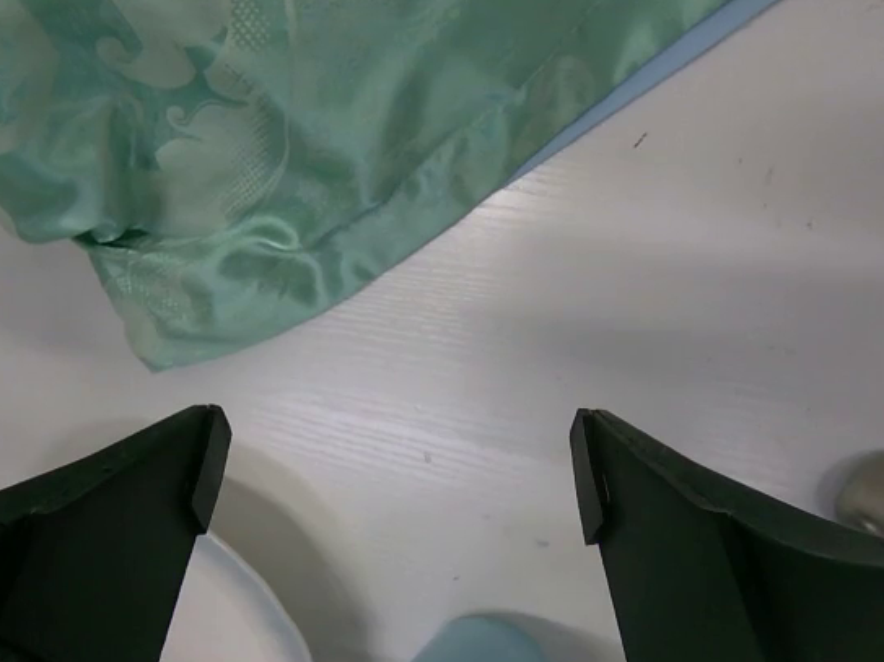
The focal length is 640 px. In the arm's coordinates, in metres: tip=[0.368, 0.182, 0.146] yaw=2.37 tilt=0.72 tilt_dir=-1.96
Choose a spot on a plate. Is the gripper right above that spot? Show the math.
Plate: at (236, 654)
Going straight down, the gripper lands at: (503, 325)
Offset right in the image ~ -0.146 m
Offset up in the image ~ -0.199 m
Image right, in the arm's axes = (cos(yaw), sin(yaw)) = (cos(2.37), sin(2.37)) = (-0.717, 0.697)
Image up, in the arm's axes = (-sin(yaw), cos(yaw)) = (-0.697, -0.717)
Move = offset right * image right + offset up * image up = -0.146 * (-0.717, 0.697) + (-0.199) * (-0.697, -0.717) = (0.243, 0.041) m
Goal = tip + move = (0.368, 0.182) + (0.243, 0.041) = (0.611, 0.223) m
Length of the move = sqrt(0.243**2 + 0.041**2) = 0.246 m
Lined up (within 0.02 m)? 0.246 >= 0.02, so no
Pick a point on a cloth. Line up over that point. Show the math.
Cloth: at (212, 117)
Going straight down, the gripper lands at: (503, 325)
Offset right in the image ~ -0.109 m
Offset up in the image ~ 0.082 m
Image right, in the arm's axes = (cos(yaw), sin(yaw)) = (cos(2.37), sin(2.37)) = (-0.717, 0.697)
Image up, in the arm's axes = (-sin(yaw), cos(yaw)) = (-0.697, -0.717)
Move = offset right * image right + offset up * image up = -0.109 * (-0.717, 0.697) + 0.082 * (-0.697, -0.717) = (0.021, -0.135) m
Goal = tip + move = (0.368, 0.182) + (0.021, -0.135) = (0.389, 0.047) m
Length of the move = sqrt(0.021**2 + (-0.135)**2) = 0.137 m
Lined up before moving (within 0.02 m)? 0.137 >= 0.02, so no
